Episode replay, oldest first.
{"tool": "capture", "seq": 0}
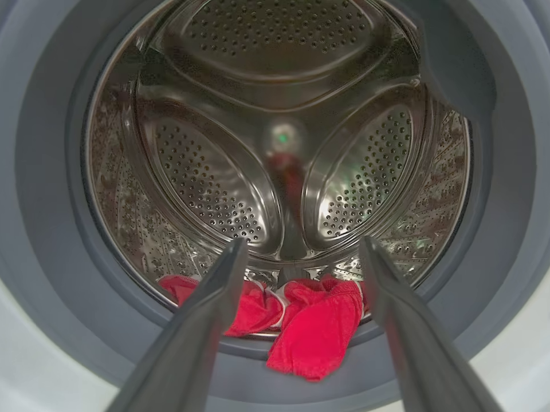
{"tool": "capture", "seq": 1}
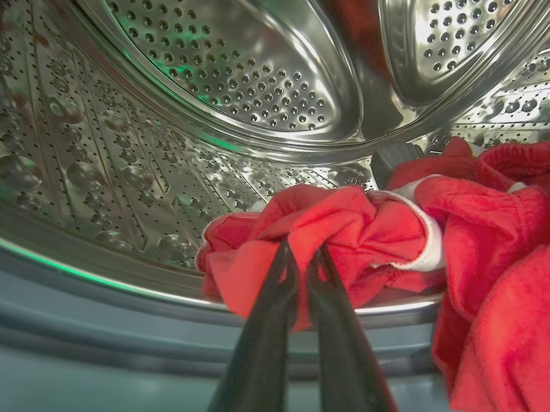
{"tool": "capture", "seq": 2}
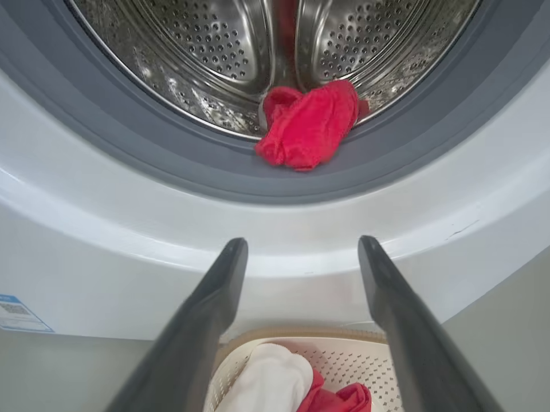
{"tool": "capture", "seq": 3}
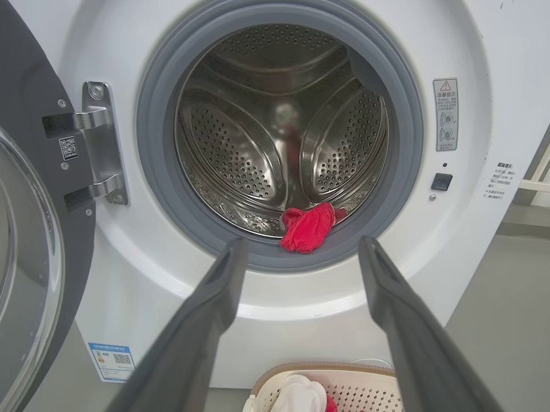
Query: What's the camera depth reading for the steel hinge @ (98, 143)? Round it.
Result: That's 31 cm.
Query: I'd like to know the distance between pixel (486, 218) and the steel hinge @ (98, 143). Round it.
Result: About 46 cm apart.
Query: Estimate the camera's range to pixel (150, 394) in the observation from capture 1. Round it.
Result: Looks like 12 cm.
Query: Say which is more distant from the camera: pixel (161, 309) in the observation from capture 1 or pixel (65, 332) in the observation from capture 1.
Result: The farther one is pixel (161, 309) in the observation from capture 1.
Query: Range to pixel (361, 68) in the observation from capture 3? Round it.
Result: Looks like 30 cm.
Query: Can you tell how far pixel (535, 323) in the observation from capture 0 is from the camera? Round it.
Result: It's about 17 cm away.
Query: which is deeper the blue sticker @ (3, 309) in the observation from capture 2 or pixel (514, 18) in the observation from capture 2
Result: The blue sticker @ (3, 309) in the observation from capture 2, it's more distant.
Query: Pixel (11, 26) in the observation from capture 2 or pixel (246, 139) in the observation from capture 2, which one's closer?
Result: I'd say pixel (11, 26) in the observation from capture 2.
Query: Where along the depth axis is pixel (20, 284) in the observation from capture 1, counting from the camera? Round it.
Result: Roughly 12 cm.
